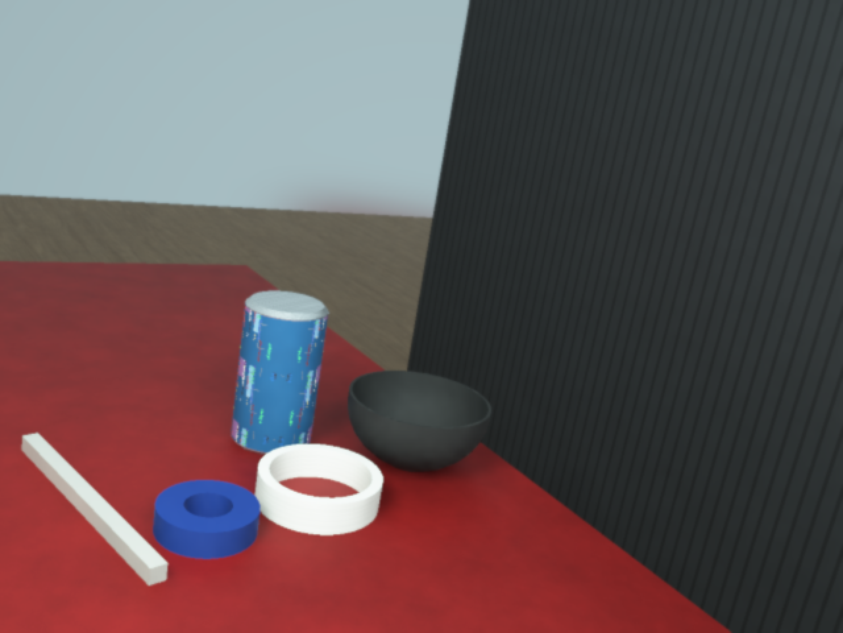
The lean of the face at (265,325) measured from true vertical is 0°.
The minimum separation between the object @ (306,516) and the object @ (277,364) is 2.4 centimetres.
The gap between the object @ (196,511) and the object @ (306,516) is 1.1 centimetres.
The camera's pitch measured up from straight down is 74°.
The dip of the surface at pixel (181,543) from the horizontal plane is 90°.
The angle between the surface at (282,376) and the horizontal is 90°.
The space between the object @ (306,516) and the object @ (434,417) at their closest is 1.5 centimetres.
